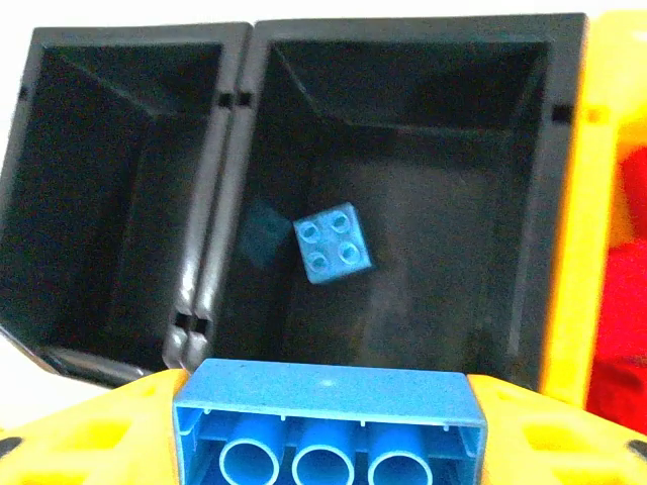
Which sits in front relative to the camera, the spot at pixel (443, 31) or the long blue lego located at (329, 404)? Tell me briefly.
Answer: the long blue lego located at (329, 404)
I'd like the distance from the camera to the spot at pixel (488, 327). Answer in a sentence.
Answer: The spot at pixel (488, 327) sits about 6.6 inches away.
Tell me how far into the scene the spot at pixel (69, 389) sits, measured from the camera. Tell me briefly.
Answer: Around 10.2 inches.
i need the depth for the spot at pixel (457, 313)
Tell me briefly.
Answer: About 7.7 inches from the camera.
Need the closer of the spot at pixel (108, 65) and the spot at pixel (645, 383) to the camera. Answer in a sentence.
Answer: Pretty sure it's the spot at pixel (645, 383).
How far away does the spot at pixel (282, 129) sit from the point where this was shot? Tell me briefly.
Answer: 7.0 inches or so.
